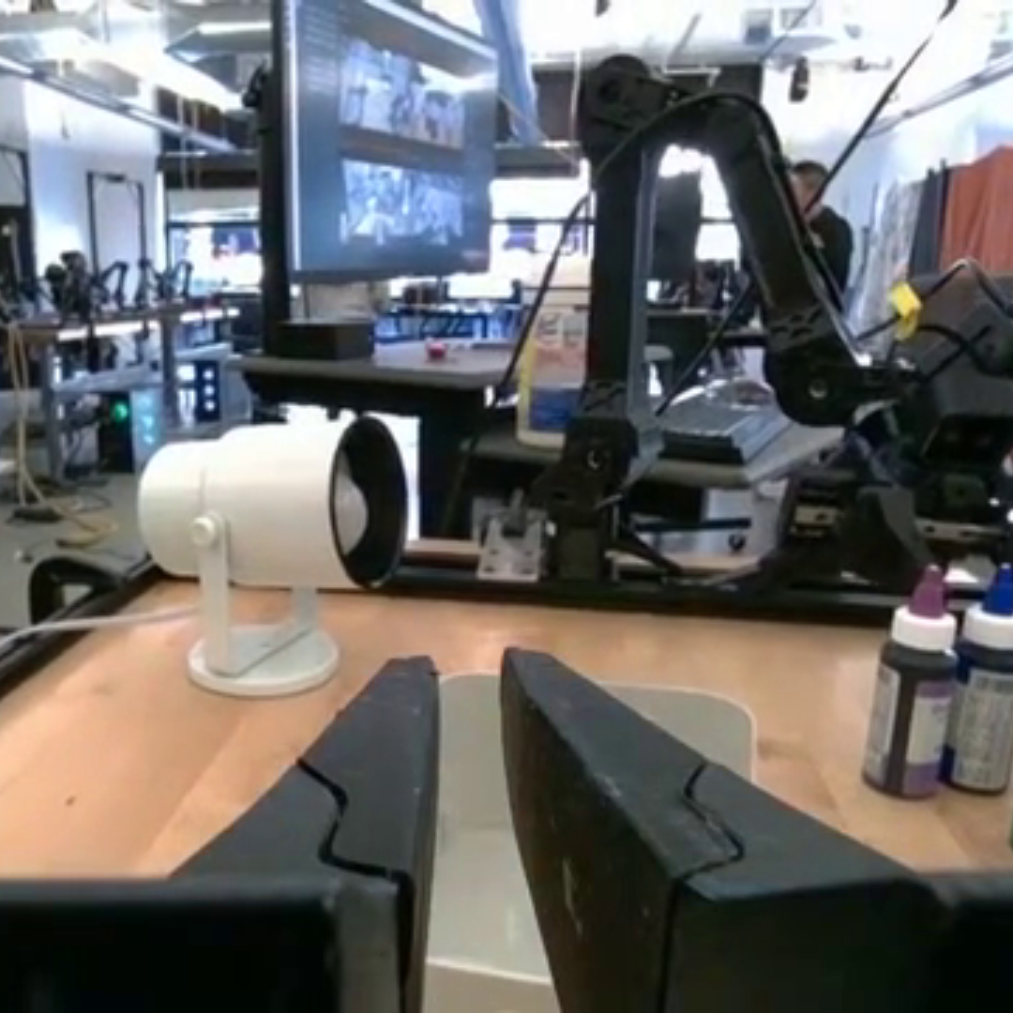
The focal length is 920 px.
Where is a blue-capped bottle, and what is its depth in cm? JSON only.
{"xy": [997, 628], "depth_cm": 46.1}
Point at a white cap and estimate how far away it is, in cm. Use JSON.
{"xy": [921, 631], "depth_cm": 45.6}
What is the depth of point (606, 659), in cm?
64.8
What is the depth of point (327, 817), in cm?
6.5
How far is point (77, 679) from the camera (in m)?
0.608
